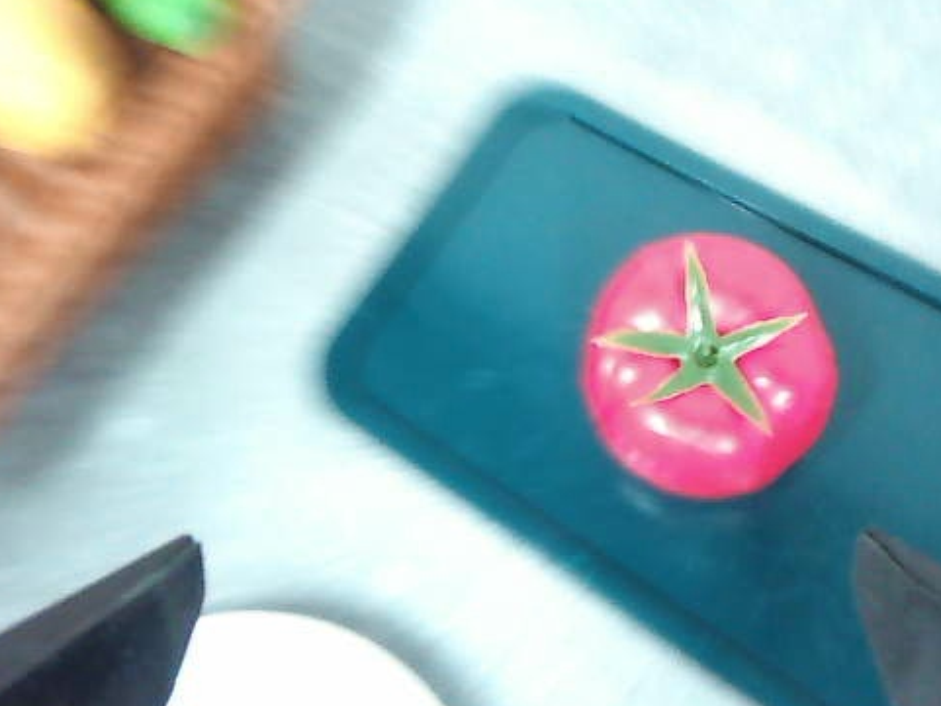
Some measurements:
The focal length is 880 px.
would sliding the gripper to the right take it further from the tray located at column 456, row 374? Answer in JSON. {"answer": true}
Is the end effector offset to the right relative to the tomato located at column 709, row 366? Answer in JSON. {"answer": false}
